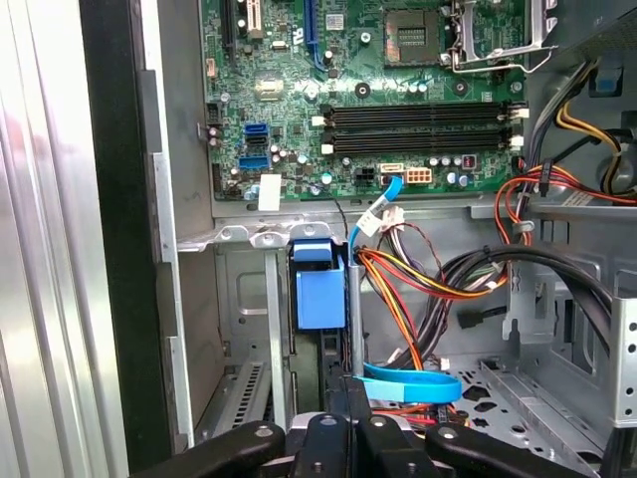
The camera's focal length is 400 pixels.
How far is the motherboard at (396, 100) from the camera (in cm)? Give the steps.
Physical size ≈ 24.3 cm
Edge pixels: (205, 100), (523, 100)
Apparent size = 523 − 205 = 318 px
Distance from the camera = focal length × physical size / apparent size = 400 × 24.3 / 318 = 30.6 cm
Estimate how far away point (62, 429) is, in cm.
35.2
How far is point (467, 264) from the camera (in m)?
0.28
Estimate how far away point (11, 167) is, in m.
0.33
